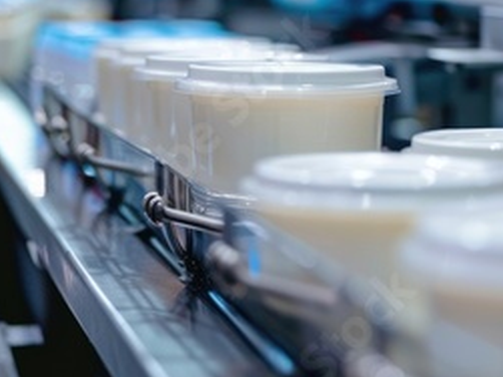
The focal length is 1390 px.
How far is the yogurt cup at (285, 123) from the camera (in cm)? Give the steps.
Edges: (176, 127), (382, 127)
Actual span ≈ 18.9 cm
Span in pixels = 382 - 176 = 206 px
Distance from the camera = focal length * actual span / span in pixels = 1390 * 18.9 / 206 = 127.5 cm
